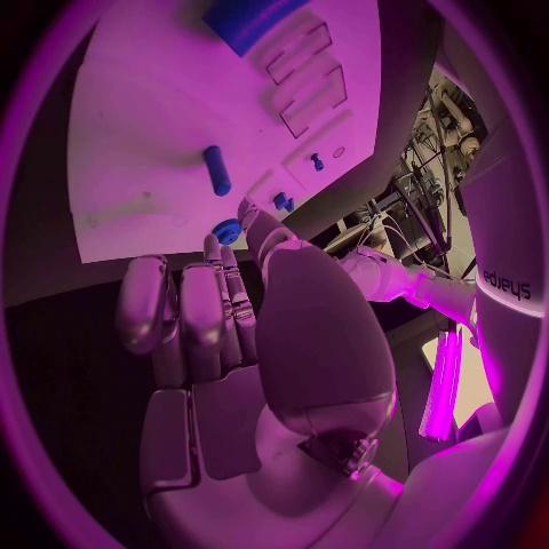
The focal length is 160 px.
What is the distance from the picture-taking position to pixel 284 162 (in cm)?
19.6

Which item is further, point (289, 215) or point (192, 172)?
point (289, 215)

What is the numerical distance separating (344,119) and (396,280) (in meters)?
0.34

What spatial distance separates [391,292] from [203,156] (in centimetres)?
46.2

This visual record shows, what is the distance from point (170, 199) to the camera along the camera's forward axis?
0.16 metres

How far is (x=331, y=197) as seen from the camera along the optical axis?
15.50 inches

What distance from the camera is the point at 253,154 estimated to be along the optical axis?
0.536ft

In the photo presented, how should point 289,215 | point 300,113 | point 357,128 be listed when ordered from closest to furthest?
point 300,113 → point 357,128 → point 289,215

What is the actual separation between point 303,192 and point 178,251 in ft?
0.87

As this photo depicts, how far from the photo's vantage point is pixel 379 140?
217 mm

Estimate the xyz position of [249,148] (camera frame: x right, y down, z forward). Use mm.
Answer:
(-23, -115, 152)

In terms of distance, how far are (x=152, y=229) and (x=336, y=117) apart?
10.89 inches

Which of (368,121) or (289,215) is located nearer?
(368,121)

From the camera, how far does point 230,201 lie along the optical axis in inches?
8.80

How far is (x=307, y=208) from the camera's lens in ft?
1.30

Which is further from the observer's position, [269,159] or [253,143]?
[269,159]

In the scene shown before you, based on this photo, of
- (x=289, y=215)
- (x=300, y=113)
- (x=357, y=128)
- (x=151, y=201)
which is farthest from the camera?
(x=289, y=215)

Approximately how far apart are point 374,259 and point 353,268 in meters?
0.06

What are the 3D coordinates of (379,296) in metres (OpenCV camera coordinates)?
(0.271, 0.045, 0.325)

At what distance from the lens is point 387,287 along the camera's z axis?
1.048 ft

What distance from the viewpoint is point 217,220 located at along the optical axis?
0.827 feet

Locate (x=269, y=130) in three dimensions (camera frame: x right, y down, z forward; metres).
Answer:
(-0.001, -0.126, 0.141)

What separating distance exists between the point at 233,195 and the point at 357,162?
26.7 cm
